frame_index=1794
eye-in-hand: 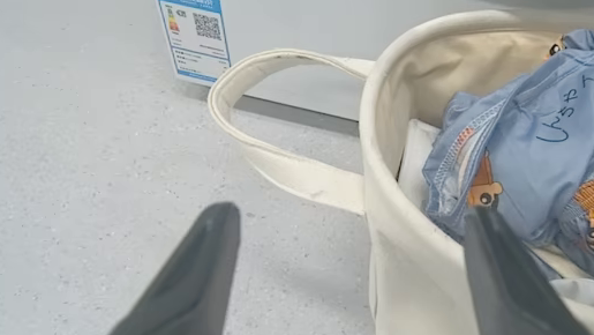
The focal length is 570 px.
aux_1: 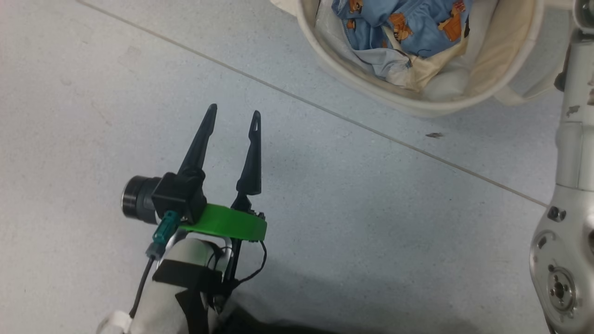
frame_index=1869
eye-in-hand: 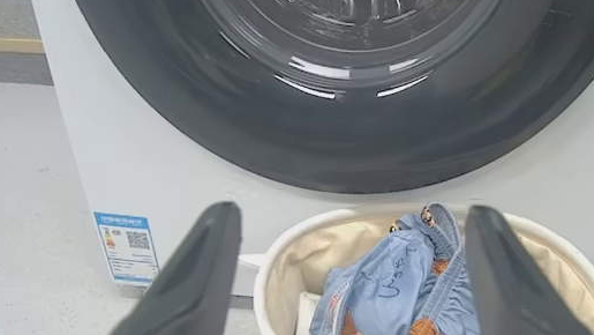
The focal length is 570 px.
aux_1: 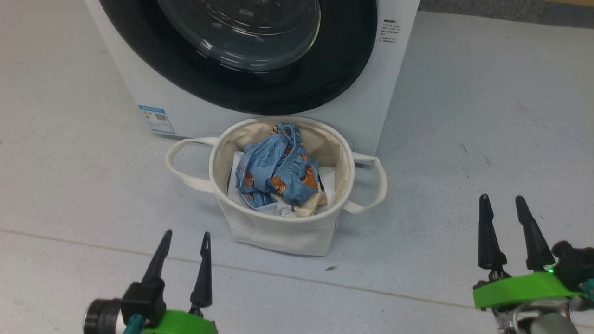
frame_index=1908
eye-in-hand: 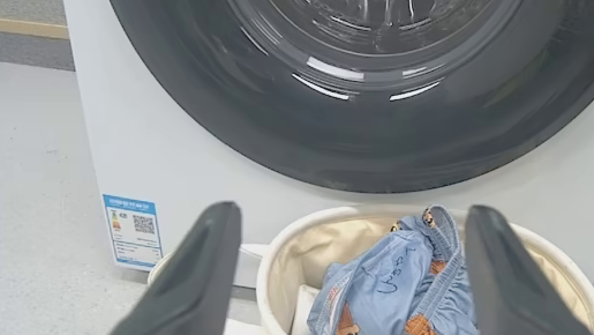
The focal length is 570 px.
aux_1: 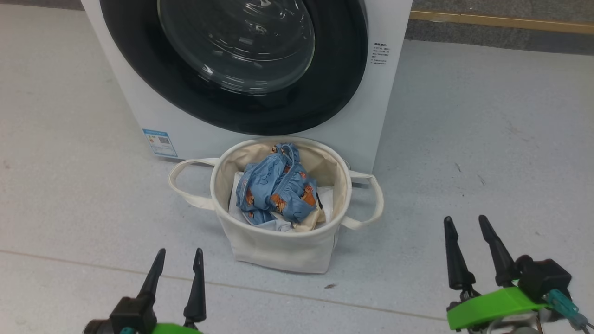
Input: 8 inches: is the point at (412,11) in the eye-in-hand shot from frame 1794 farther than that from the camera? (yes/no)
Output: Yes.
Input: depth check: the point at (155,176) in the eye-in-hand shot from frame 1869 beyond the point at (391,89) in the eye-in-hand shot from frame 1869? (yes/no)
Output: Yes.
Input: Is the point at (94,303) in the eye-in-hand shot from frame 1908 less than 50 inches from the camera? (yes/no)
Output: Yes.
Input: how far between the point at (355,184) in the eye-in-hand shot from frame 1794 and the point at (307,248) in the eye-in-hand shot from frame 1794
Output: As the crow flies, the point at (355,184) in the eye-in-hand shot from frame 1794 to the point at (307,248) in the eye-in-hand shot from frame 1794 is 8.6 inches.
